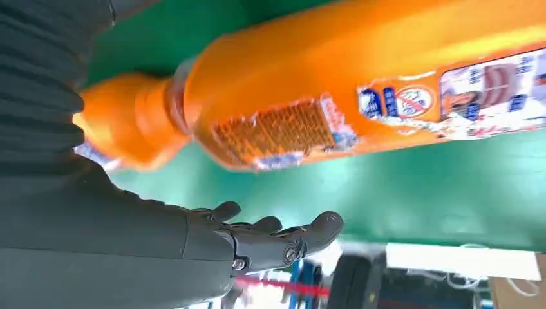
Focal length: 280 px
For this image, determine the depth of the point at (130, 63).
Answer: 215 mm
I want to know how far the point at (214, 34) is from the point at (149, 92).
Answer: 64 mm
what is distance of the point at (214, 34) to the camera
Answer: 173 mm
